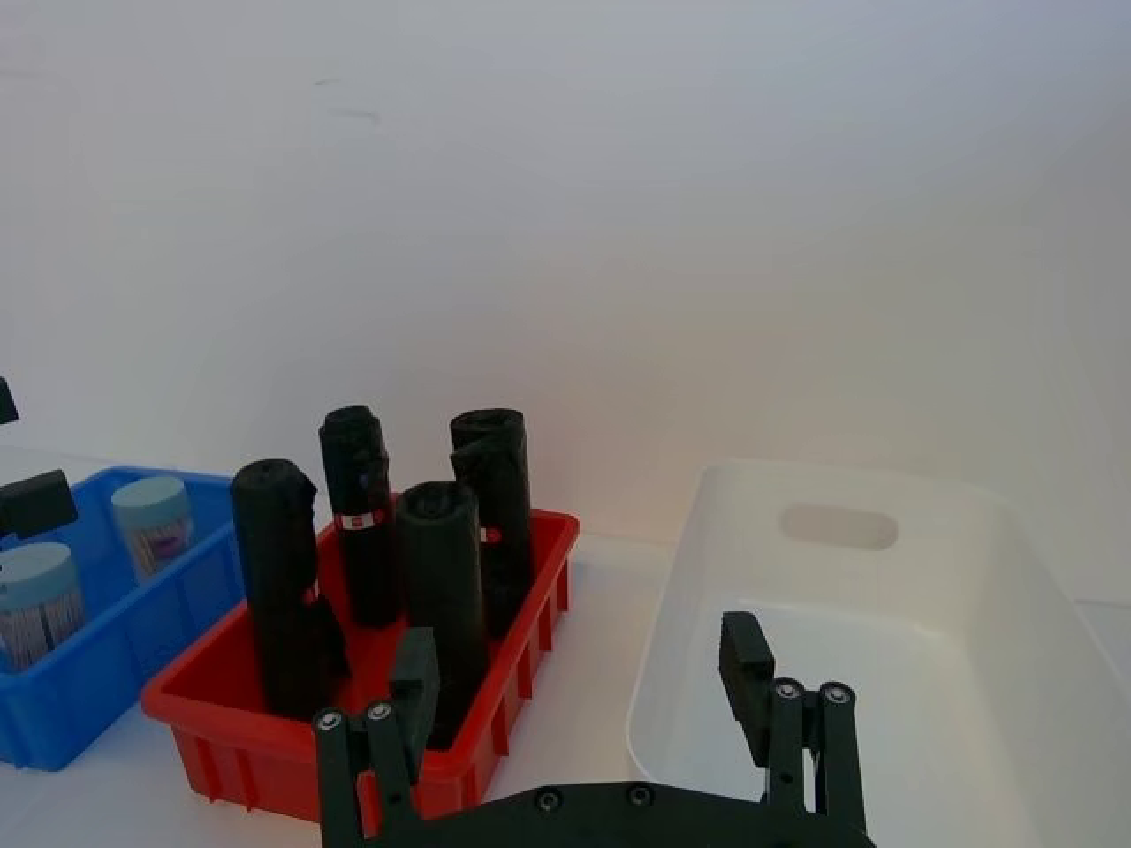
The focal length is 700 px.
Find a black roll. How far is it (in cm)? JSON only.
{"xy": [488, 437], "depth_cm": 42.6}
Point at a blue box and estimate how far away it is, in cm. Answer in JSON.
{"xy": [57, 705], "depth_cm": 37.9}
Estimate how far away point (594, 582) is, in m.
0.560
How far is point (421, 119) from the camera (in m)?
0.534
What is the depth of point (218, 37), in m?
0.555
